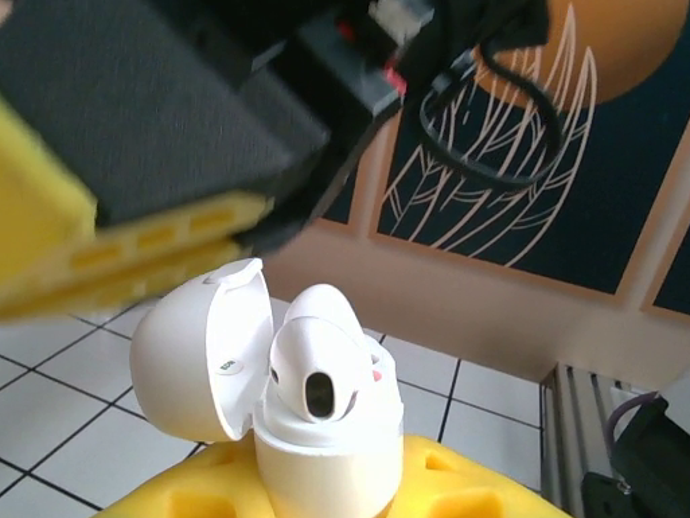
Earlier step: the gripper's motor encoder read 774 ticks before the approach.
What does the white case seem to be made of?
It seems to be made of smooth, hard plastic.
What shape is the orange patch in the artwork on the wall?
The visible part of it is rounded, like a circle or disc.
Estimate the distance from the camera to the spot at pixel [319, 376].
About 6.5 cm.
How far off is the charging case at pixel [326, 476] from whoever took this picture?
About 6.4 cm.
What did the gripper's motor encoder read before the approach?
774 ticks
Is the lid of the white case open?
Yes, it's open.
